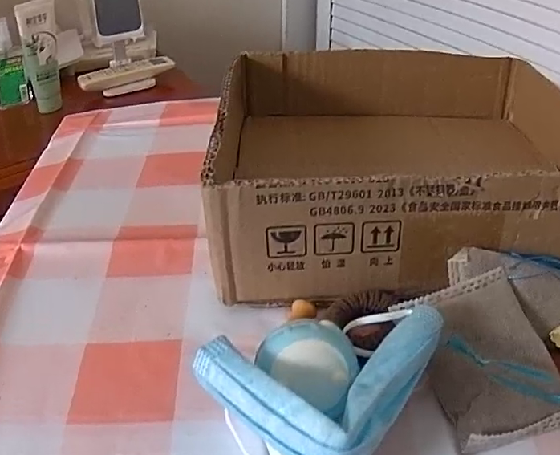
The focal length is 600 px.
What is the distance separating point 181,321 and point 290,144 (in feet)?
0.64

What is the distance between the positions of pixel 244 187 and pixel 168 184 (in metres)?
0.18

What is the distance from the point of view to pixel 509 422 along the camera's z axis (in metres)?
0.24

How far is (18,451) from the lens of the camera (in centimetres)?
24.9

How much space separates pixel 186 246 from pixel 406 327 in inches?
6.97

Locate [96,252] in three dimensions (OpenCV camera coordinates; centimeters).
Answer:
(-11.9, 1.4, 37.5)

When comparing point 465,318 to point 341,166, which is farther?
point 341,166

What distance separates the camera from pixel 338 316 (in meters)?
0.30

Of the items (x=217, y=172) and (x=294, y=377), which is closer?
(x=294, y=377)

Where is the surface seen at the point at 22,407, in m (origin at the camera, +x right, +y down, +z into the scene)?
(-0.131, 0.085, 0.272)

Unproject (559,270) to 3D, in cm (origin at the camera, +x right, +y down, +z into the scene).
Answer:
(15.3, 2.0, 30.4)

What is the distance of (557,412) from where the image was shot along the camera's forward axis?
24.2 centimetres

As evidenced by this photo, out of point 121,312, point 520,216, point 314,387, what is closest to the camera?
point 314,387

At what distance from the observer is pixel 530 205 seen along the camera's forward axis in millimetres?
292

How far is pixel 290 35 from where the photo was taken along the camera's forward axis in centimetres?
114.2

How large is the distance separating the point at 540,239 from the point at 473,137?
19.6 cm

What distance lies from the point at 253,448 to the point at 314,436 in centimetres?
5.8

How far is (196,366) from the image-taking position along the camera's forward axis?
0.796 ft

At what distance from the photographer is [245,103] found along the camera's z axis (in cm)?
50.7

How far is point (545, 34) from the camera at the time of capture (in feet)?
2.11

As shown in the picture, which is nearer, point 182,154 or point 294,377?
point 294,377

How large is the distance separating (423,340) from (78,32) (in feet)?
2.87

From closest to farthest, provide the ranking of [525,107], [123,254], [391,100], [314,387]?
[314,387] < [123,254] < [525,107] < [391,100]
